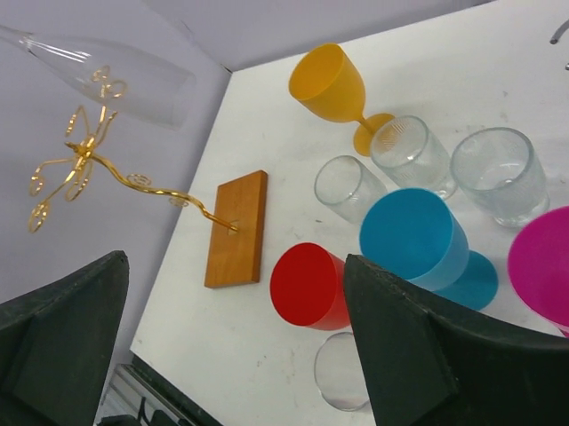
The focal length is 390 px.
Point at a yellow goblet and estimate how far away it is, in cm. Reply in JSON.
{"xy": [327, 88], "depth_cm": 46.5}
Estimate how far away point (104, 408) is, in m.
0.820
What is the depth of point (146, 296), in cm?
88.0
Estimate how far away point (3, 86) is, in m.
0.665
